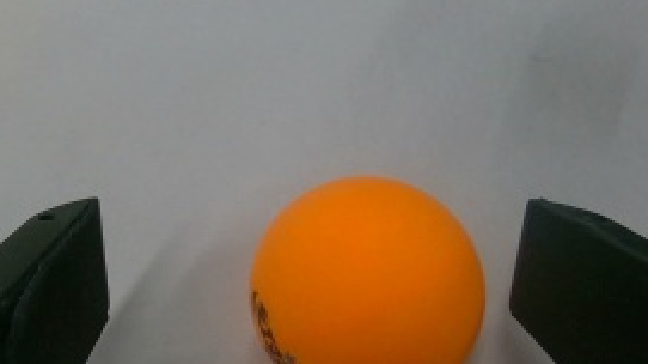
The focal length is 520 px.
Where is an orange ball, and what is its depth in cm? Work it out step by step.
Position in the image: (367, 293)
Edge pixels: (252, 294), (484, 294)
Size in pixels = 484 - 252 = 232 px
Physical size: about 3.6 cm
Distance from the camera = focal length * physical size / size in pixels = 520 * 3.6 / 232 = 8.1 cm
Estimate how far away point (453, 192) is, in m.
0.128
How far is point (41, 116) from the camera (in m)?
0.139
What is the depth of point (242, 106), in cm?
14.2
